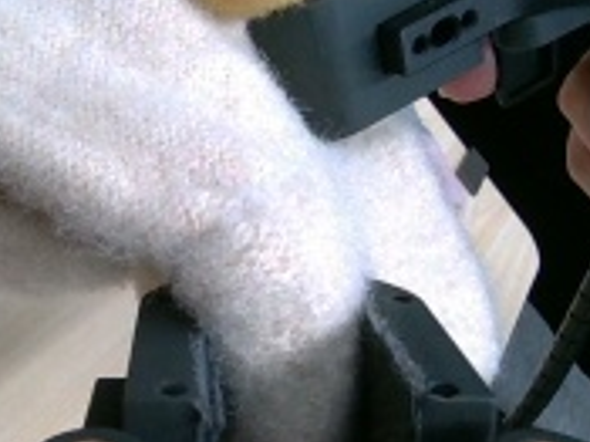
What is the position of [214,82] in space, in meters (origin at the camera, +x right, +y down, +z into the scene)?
(-0.010, -0.016, 0.088)

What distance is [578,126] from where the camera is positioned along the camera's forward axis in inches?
7.41

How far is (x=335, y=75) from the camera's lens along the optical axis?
0.117 meters

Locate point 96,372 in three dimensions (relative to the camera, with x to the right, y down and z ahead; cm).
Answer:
(-7.3, 5.5, 25.7)

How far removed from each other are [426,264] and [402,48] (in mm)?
34

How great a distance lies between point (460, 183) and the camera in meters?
0.518

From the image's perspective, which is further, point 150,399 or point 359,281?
point 359,281

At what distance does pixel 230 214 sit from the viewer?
0.085 metres

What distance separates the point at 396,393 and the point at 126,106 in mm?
43

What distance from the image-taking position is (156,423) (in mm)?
70

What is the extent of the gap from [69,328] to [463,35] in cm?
18.6

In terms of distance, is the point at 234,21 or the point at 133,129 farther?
the point at 234,21

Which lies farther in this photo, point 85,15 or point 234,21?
point 234,21

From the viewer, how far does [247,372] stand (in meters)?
0.086

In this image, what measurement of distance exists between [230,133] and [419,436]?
40 millimetres

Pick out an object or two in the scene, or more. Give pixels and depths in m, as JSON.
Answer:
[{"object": "cream glove", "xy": [5, 92], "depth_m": 0.077}]

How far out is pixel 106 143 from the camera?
8.1 centimetres

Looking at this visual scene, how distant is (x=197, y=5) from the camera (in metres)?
0.106
